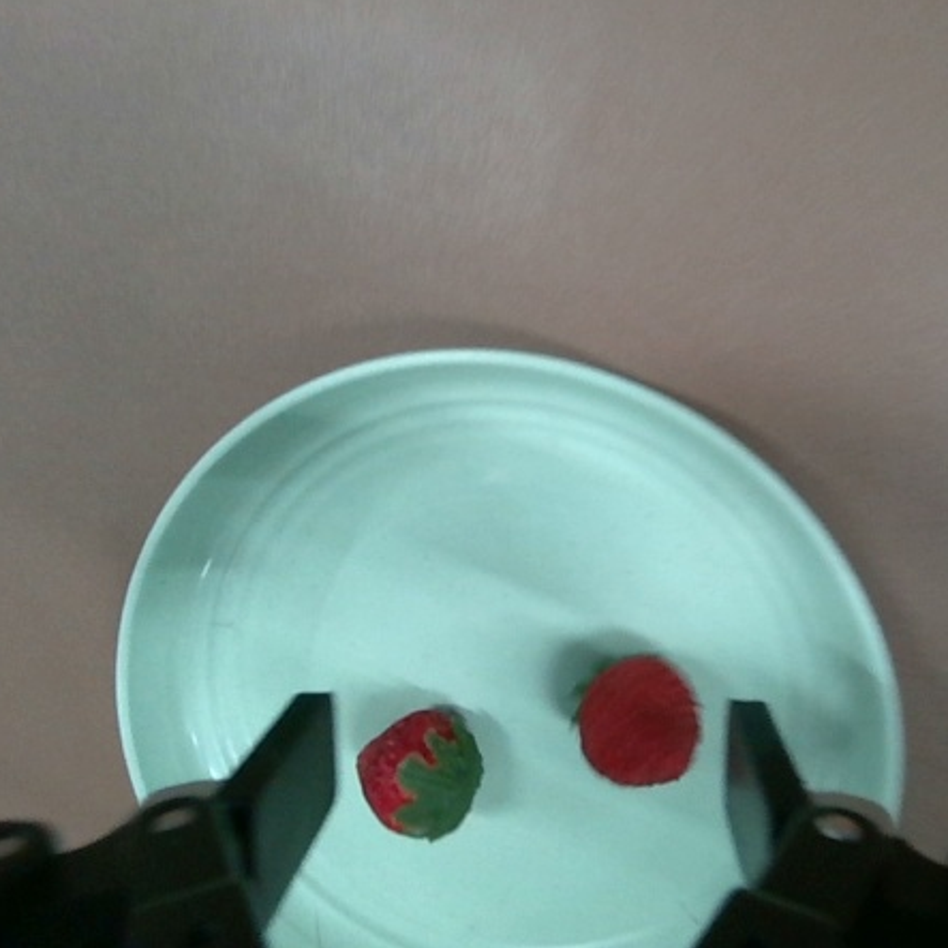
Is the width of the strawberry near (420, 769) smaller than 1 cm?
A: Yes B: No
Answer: B: No
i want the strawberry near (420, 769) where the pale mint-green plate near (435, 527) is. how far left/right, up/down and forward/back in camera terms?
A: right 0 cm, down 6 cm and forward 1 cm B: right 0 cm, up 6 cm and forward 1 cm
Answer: B: right 0 cm, up 6 cm and forward 1 cm
